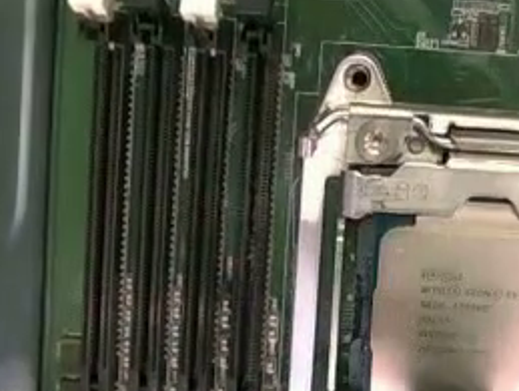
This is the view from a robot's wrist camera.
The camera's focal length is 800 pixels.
<question>Camera distance of pixel (63,389)?</question>
<answer>about 7.1 inches</answer>
<question>Camera distance of pixel (211,235)?</question>
<answer>about 6.7 inches</answer>
<question>Camera distance of pixel (396,163)?</question>
<answer>about 6.2 inches</answer>
